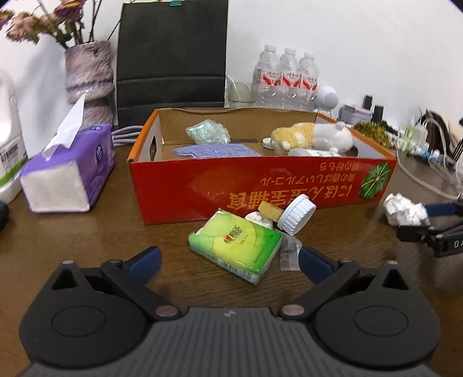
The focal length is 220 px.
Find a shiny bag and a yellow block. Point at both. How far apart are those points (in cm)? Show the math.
Shiny bag: at (208, 132), depth ≈ 33.4 cm
Yellow block: at (269, 209), depth ≈ 21.0 cm
Gap in the image plane ≈ 13.5 cm
Depth gap = 33.4 − 21.0 = 12.4 cm
Total distance = √(gap in the image plane² + depth gap²) = √(13.5² + 12.4²) = 18.3 cm
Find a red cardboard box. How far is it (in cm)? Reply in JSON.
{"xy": [185, 186], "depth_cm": 18.8}
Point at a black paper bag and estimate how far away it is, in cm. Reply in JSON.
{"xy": [172, 55], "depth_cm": 40.1}
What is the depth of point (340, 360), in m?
0.036
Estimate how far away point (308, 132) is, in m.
0.338
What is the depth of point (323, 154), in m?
0.276
